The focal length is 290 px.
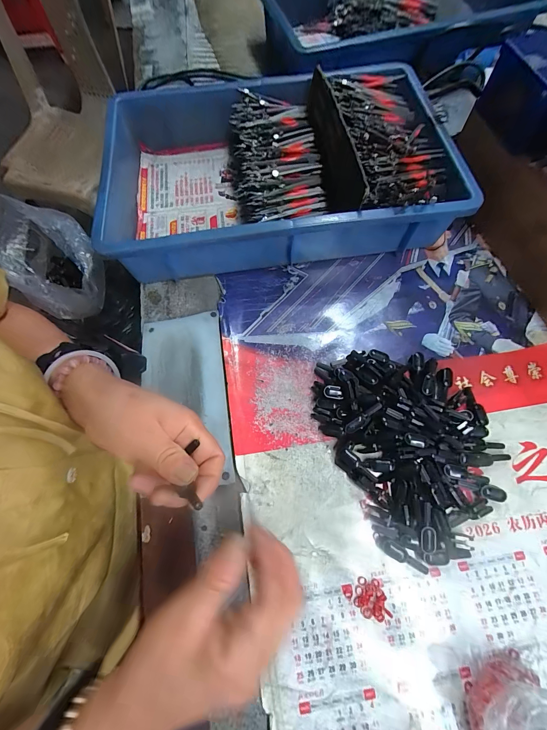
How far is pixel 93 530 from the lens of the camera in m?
0.26

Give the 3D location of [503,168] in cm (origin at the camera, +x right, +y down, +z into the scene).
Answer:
(26.8, -22.9, 34.2)

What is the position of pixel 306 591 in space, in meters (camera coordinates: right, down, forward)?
(0.030, 0.203, 0.263)

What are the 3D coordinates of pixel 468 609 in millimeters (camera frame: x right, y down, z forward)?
(170, 213, 256)

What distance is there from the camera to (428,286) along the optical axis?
0.38m

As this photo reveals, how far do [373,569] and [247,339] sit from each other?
0.872 ft

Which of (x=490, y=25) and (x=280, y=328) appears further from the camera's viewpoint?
(x=490, y=25)

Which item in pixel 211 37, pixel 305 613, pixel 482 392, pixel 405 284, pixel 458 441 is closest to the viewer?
pixel 305 613

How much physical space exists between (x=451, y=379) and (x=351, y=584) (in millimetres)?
230

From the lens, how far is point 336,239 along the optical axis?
0.35 m

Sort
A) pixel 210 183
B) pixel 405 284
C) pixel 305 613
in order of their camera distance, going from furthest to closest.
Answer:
1. pixel 210 183
2. pixel 405 284
3. pixel 305 613

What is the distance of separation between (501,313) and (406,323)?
0.12 meters

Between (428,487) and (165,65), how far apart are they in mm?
887

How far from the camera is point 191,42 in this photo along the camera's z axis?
2.094 ft

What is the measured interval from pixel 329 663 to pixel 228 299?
0.37 meters

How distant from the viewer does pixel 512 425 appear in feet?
1.02

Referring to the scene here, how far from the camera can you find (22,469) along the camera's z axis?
0.659 ft

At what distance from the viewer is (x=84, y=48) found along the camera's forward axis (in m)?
0.87

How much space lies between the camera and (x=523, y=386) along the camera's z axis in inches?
12.90

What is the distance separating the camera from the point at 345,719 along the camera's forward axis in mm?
232

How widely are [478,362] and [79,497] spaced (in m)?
0.42

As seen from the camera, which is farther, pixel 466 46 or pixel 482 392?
pixel 466 46
